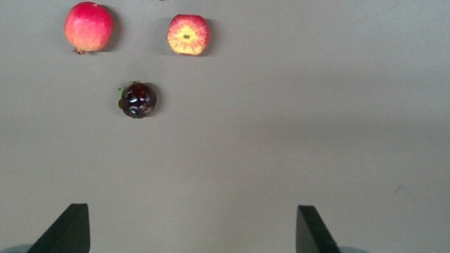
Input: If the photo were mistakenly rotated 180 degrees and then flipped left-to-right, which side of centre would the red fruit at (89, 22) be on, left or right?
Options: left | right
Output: left
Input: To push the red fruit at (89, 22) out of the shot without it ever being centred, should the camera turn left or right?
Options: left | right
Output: right
